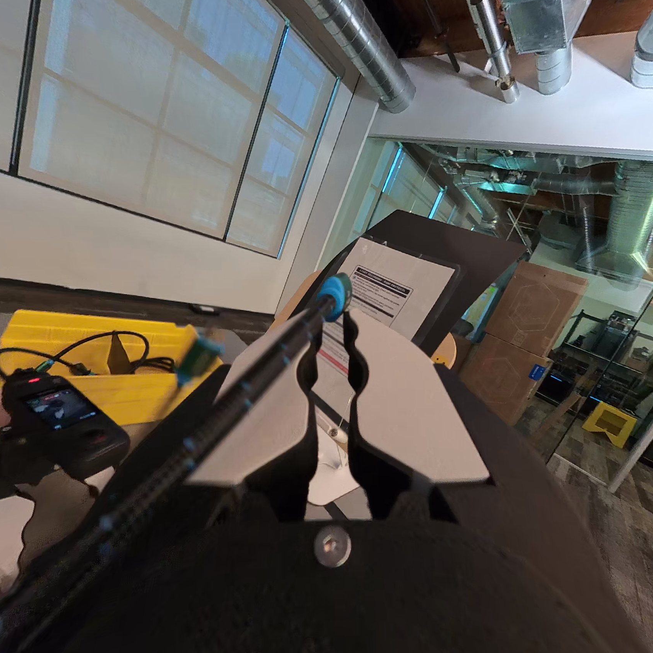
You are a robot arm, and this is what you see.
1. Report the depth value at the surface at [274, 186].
11.2 feet
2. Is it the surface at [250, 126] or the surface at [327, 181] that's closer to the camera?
the surface at [250, 126]
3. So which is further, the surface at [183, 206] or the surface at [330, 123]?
the surface at [330, 123]
